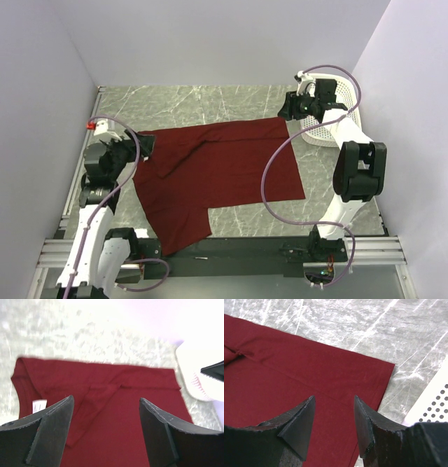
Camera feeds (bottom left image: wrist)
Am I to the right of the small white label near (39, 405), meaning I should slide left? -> Yes.
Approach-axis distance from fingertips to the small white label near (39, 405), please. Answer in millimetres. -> 73 mm.
